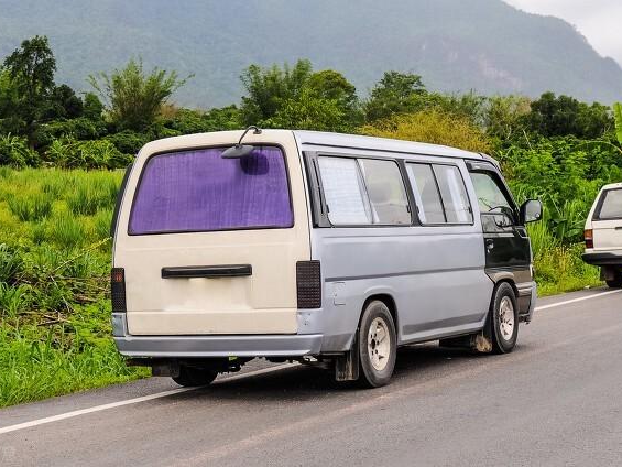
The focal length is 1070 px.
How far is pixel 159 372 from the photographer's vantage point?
28.9ft

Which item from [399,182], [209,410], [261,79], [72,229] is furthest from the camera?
[261,79]

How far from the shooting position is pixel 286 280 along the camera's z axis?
810cm

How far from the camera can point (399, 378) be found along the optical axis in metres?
9.45

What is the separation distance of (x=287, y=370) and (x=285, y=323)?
84.5 inches

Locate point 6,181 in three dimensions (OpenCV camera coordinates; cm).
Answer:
(-781, -134, 2739)

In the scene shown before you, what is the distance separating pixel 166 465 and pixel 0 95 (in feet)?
184

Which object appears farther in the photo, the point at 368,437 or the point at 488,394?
the point at 488,394

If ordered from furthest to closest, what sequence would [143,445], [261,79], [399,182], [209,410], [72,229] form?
[261,79]
[72,229]
[399,182]
[209,410]
[143,445]

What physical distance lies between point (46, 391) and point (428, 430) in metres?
3.53

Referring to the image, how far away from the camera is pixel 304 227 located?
8.10 m

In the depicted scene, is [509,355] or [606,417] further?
[509,355]

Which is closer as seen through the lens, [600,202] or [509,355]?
[509,355]

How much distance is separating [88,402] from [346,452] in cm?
289

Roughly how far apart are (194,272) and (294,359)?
1036mm

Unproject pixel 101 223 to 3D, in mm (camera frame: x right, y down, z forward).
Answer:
(-3854, -193, 19717)

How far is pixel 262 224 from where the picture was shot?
27.1ft

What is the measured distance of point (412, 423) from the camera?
717 centimetres

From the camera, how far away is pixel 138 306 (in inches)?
338

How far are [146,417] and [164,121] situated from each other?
52549 millimetres

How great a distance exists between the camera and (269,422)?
7381mm

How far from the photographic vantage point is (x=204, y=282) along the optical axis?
330 inches

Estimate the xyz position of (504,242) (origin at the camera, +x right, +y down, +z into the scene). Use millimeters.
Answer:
(2028, 98, 11237)
